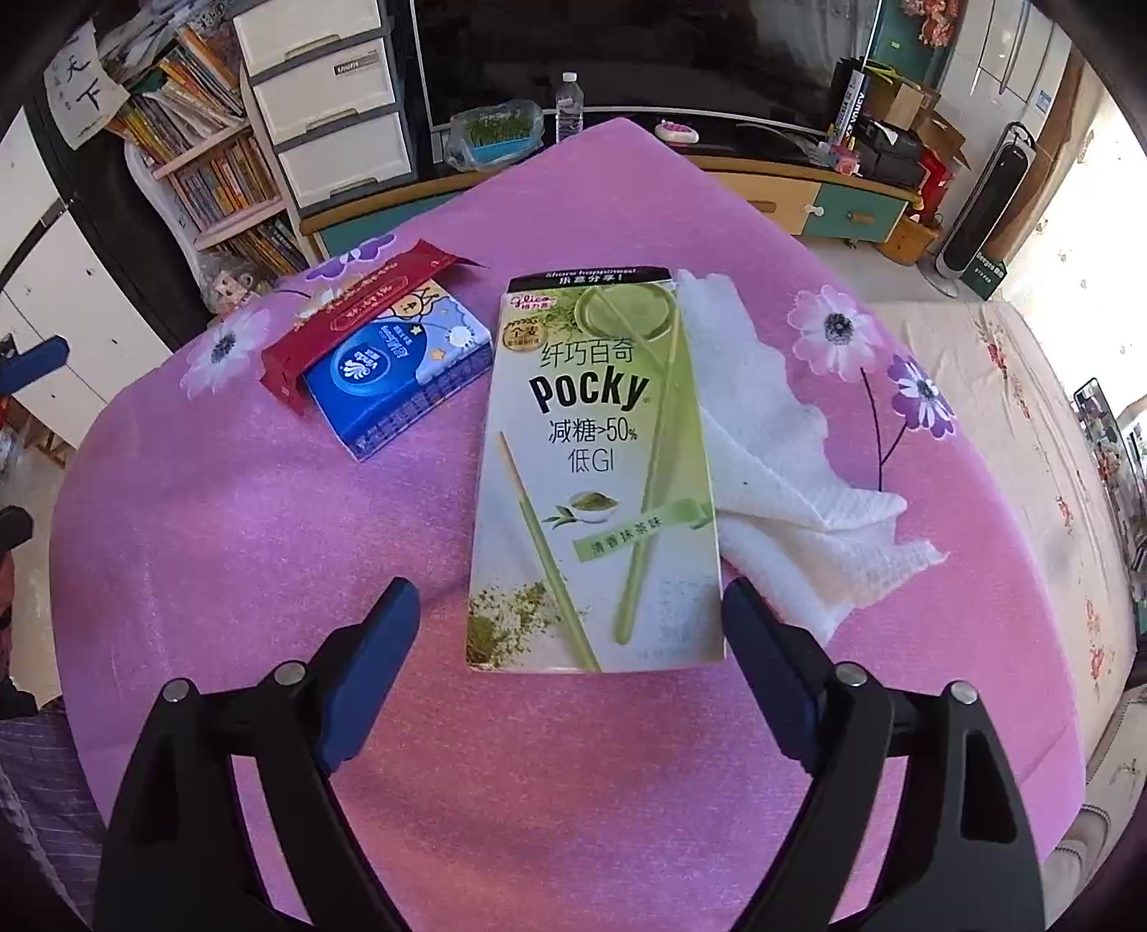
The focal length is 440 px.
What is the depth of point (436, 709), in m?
0.13
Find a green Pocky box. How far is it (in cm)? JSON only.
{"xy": [595, 568], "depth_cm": 12.4}
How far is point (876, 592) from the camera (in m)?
0.13
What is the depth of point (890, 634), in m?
0.14
